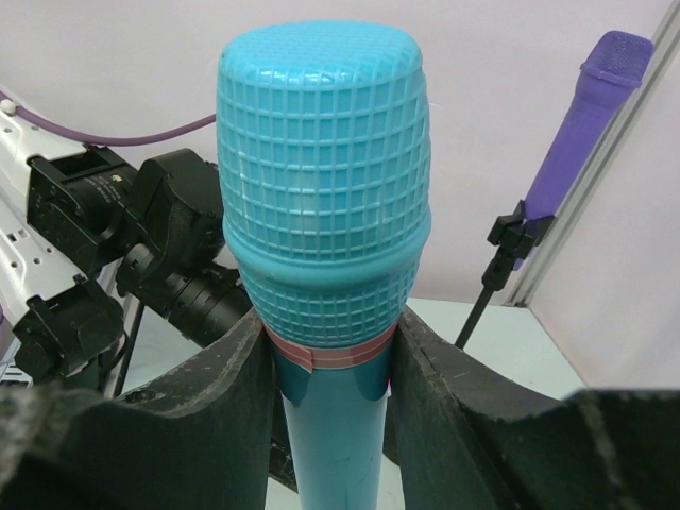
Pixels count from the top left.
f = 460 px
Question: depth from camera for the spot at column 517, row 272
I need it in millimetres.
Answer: 939 millimetres or so.

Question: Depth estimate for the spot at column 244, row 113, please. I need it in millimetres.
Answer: Somewhere near 73 millimetres.

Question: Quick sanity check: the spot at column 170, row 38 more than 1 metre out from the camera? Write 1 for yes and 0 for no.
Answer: 0

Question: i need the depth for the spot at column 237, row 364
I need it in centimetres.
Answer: About 9 centimetres from the camera.

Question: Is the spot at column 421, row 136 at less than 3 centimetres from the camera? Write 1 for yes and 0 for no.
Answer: 0

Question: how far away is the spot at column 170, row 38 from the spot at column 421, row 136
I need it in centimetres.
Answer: Best guess: 63 centimetres.

